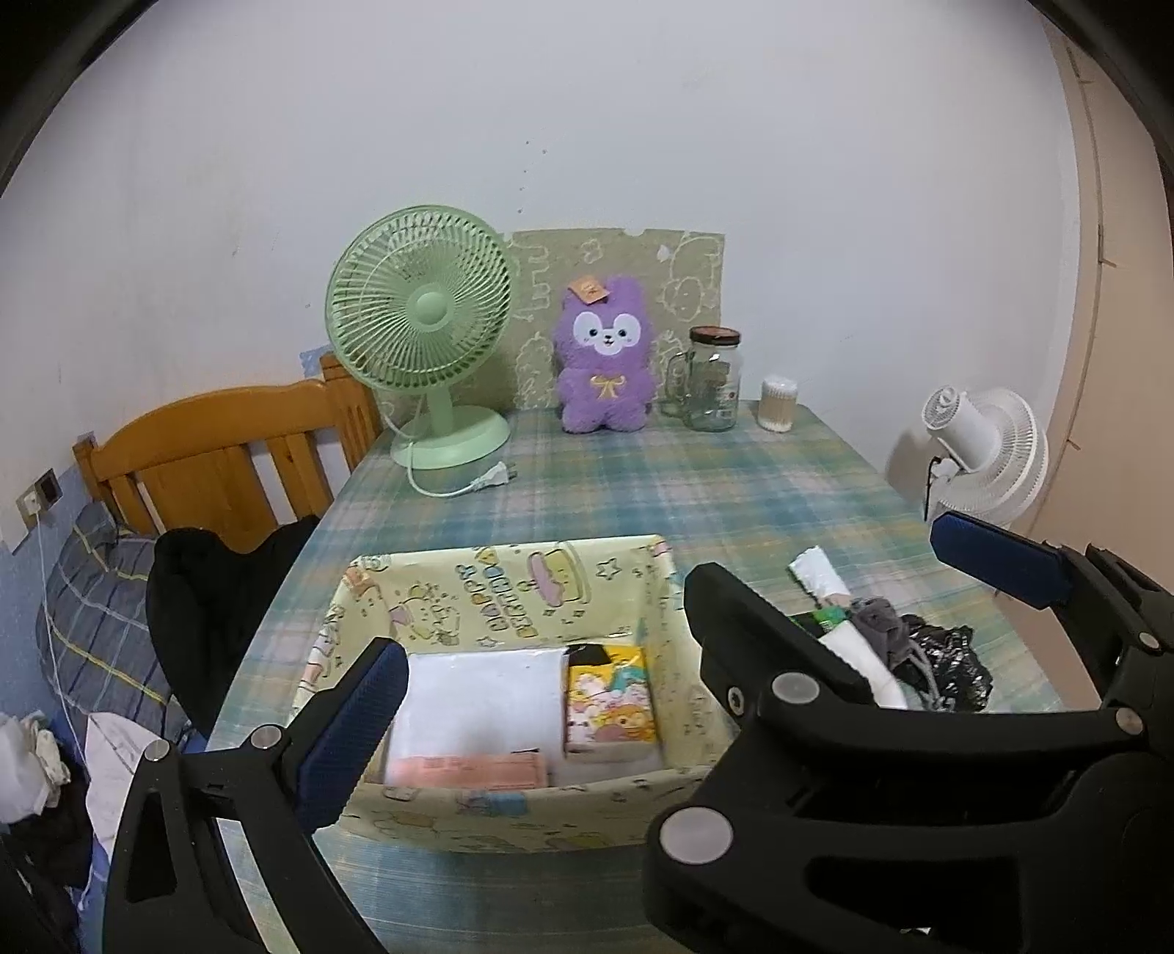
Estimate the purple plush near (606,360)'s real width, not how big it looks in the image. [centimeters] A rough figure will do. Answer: 13
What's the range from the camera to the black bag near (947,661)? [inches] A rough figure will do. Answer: 10
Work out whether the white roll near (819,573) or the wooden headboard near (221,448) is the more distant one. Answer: wooden headboard
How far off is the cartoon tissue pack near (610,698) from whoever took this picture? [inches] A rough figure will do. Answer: 10
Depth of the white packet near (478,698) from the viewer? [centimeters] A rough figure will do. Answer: 28
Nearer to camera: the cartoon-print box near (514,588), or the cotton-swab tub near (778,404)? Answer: cartoon-print box
